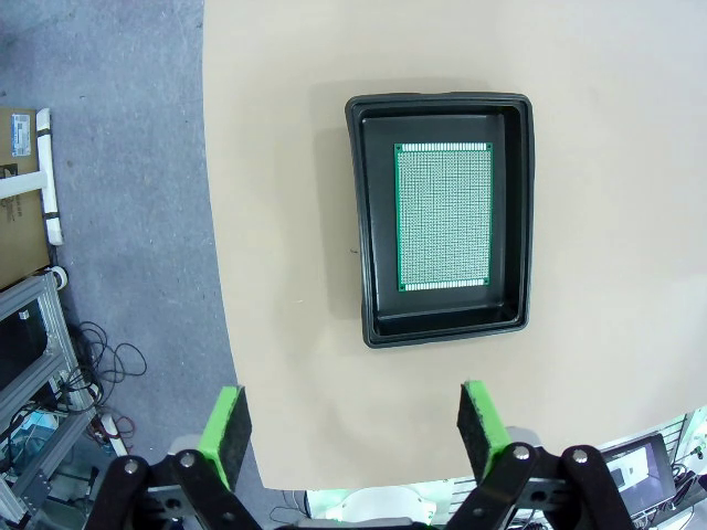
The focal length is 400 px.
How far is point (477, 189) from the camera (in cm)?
30.6
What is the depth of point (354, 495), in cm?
56.4
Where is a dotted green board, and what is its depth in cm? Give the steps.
Pixel: (443, 179)
Opposite edges: (443, 142), (446, 287)
Apparent size = sqrt((446 - 443)^2 + (287 - 142)^2) = 145 px
Actual size ≈ 11.9 cm
Distance = focal length * actual size / apparent size = 400 * 11.9 / 145 = 32.8 cm
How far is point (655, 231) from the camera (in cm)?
32.5
